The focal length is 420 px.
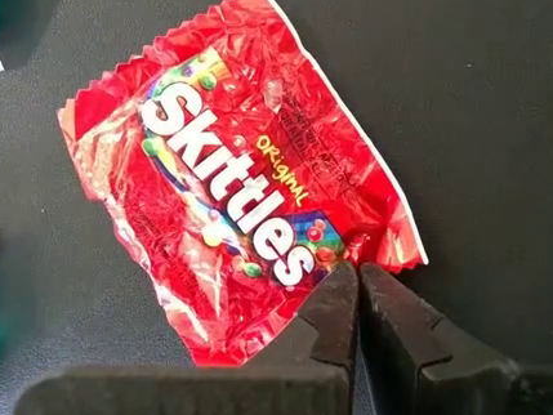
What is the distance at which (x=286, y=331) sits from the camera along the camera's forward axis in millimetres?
69

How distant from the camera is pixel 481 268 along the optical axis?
0.097 metres

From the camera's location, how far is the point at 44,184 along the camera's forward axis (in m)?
0.121

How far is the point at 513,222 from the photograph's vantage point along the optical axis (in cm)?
9.5

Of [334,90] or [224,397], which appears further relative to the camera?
[334,90]

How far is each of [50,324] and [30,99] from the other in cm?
6.2

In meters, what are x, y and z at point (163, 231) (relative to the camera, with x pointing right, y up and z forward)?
(-0.027, -0.006, 0.104)

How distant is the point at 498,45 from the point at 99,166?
0.331ft

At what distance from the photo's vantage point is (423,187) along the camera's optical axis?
0.328 feet

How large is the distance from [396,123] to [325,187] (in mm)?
24

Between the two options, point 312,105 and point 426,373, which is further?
point 312,105

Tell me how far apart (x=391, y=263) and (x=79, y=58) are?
3.91 inches

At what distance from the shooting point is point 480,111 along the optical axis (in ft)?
0.319

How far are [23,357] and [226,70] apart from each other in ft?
0.315

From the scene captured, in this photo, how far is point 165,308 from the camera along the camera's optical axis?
0.104 m

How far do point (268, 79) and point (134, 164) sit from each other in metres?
0.038

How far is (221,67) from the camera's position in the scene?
10.4cm

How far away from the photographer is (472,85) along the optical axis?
0.320 feet

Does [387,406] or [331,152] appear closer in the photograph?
[387,406]

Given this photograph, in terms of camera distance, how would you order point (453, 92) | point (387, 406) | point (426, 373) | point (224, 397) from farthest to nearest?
point (453, 92), point (387, 406), point (426, 373), point (224, 397)

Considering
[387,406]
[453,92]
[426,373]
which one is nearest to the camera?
[426,373]

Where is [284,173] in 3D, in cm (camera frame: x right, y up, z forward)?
(0.2, 0.8, 10.1)

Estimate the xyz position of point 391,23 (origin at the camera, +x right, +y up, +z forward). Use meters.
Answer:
(0.029, 0.046, 0.102)
